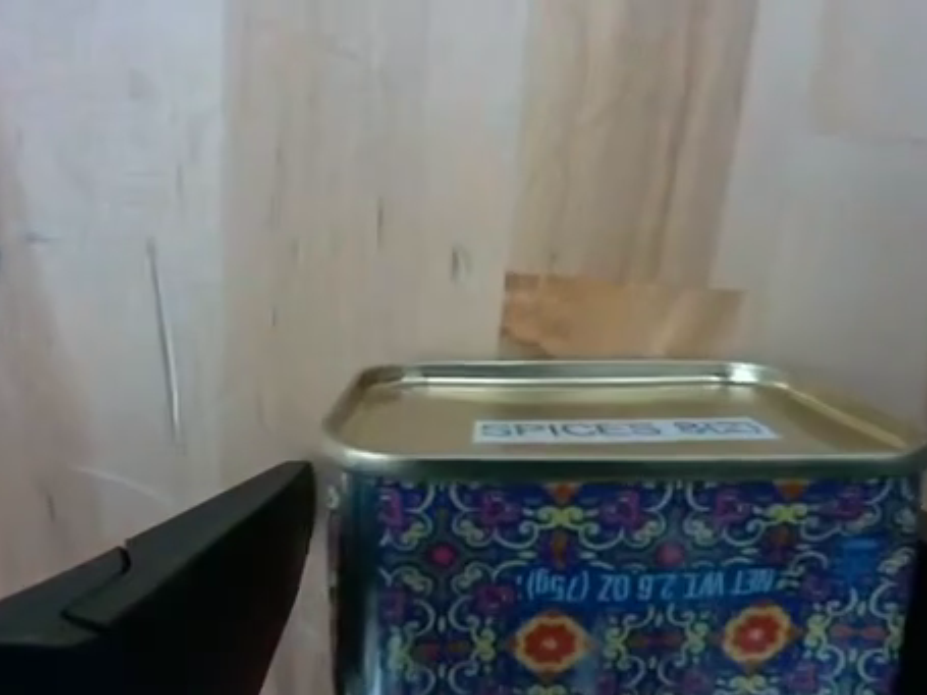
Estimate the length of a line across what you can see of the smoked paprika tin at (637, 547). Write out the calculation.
True size ≈ 6.3 cm
Edge pixels: (337, 547), (913, 547)
Size in pixels = 913 − 337 = 576 px
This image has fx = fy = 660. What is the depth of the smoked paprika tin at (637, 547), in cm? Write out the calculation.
Distance = focal length × true size / size in pixels = 660 × 6.3 / 576 = 7.2 cm
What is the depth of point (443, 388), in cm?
10.3
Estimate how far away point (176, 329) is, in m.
0.10
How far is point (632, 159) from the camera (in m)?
0.10
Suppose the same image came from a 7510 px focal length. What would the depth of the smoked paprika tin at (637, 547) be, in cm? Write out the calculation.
Distance = focal length × true size / size in pixels = 7510 × 6.3 / 576 = 82.1 cm
